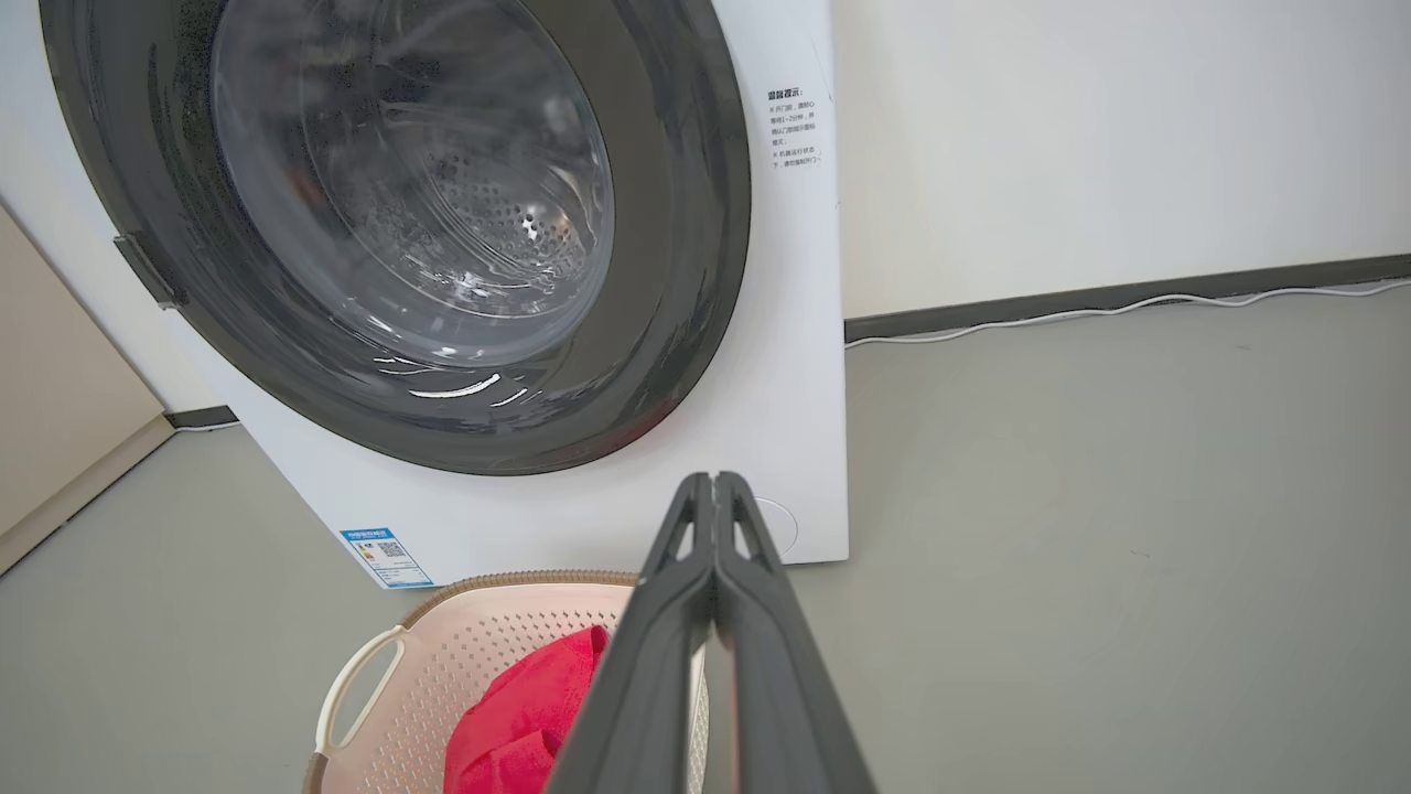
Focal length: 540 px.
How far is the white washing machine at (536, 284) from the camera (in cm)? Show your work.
Real size ≈ 55.1 cm
Edges: (154, 295), (838, 276)
Apparent size = √((838 - 154)² + (295 - 276)²) = 684 px
Distance = focal length · real size / apparent size = 540 · 55.1 / 684 = 43.5 cm
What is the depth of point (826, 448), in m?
0.530
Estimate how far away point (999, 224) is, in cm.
96.9
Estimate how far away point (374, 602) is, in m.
0.758
